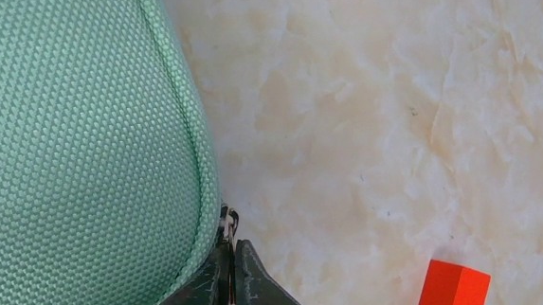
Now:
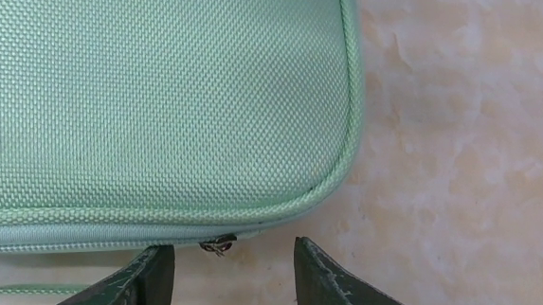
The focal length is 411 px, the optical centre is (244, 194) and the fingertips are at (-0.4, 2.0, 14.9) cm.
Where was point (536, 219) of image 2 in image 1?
[347, 143]
